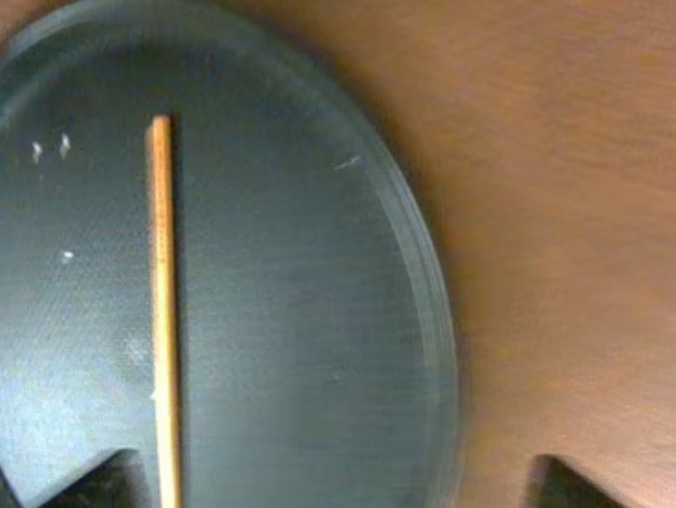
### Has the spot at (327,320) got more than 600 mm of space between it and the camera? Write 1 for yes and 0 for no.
0

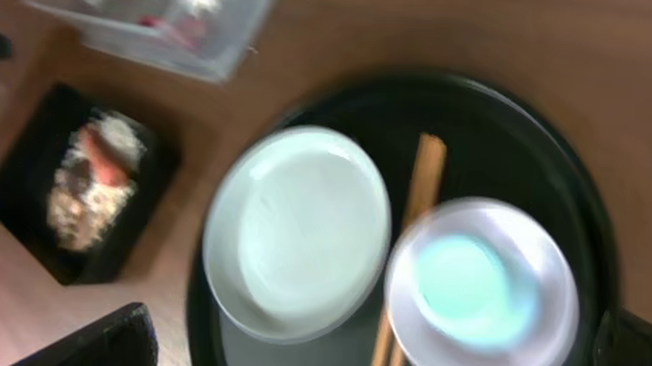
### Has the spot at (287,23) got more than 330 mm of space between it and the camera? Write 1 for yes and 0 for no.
1

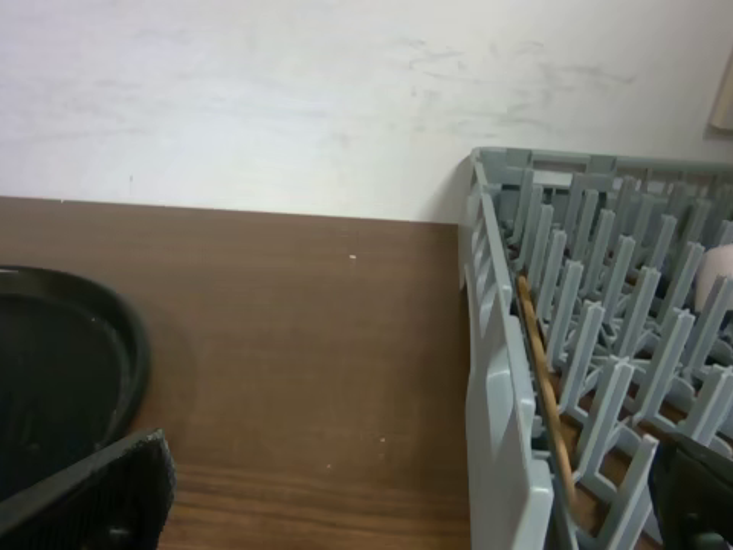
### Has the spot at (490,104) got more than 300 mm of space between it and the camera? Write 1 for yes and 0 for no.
1

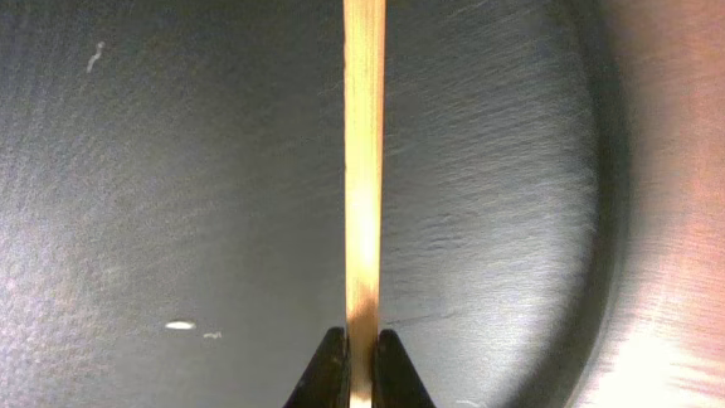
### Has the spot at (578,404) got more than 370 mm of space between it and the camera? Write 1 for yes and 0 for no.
0

